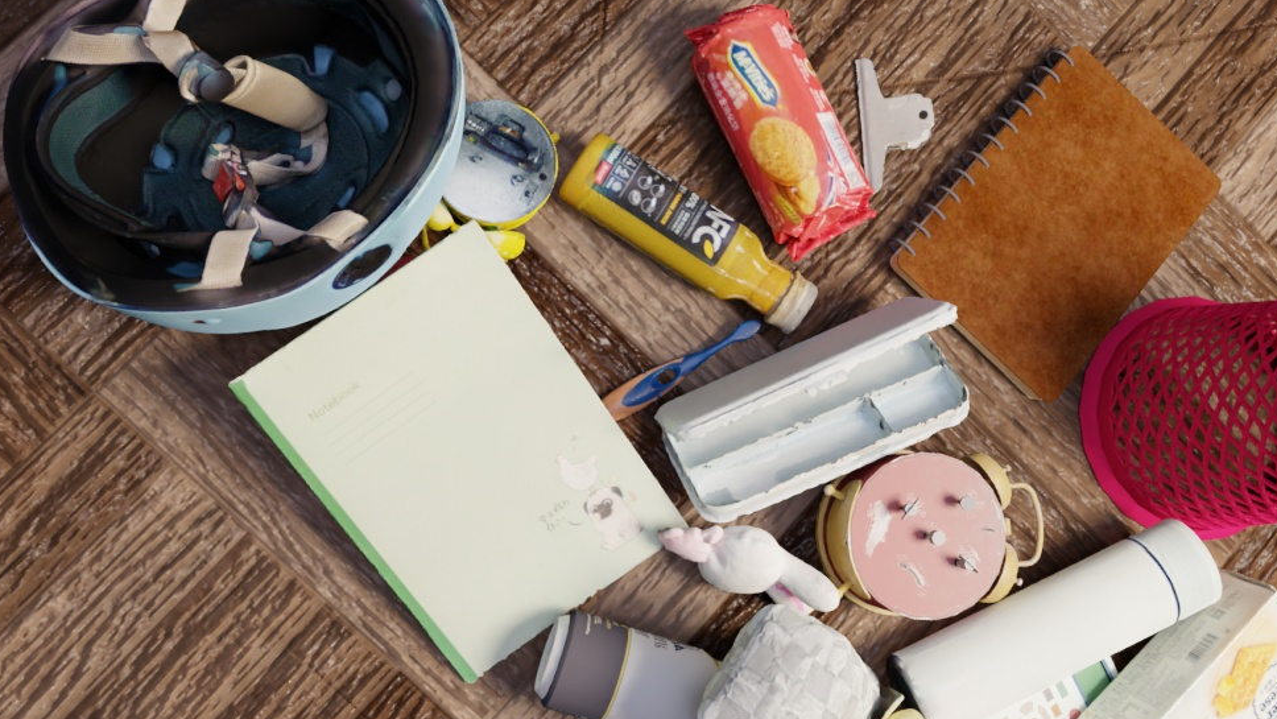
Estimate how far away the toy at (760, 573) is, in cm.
80.9
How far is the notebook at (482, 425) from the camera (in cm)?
77.8
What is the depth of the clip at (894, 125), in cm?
87.9
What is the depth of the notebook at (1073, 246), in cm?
89.5
